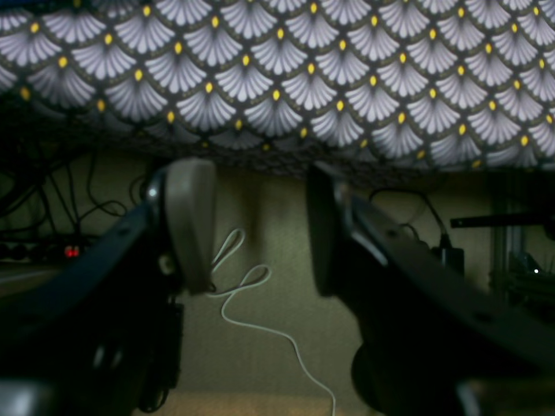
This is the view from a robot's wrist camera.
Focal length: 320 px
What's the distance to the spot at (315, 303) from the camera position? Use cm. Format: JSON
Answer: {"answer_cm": 94.0}
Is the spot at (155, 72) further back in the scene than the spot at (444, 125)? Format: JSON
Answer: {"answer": false}
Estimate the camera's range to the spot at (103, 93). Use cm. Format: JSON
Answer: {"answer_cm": 16.8}
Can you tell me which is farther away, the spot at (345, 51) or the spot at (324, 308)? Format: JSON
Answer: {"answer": "spot at (324, 308)"}
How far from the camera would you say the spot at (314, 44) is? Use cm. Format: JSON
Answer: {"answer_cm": 19.2}
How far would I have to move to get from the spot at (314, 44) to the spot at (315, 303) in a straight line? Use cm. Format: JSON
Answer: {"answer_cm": 84.4}
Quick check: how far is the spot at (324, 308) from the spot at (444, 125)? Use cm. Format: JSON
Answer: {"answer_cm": 82.1}
